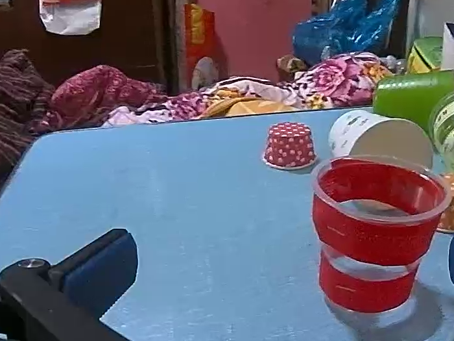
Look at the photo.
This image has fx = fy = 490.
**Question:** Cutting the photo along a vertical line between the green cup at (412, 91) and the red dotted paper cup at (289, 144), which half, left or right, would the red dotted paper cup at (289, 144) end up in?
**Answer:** Left

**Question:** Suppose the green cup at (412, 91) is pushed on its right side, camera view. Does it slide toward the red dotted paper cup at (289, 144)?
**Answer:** Yes

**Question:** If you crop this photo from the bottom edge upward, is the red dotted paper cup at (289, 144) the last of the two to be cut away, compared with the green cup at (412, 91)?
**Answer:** No

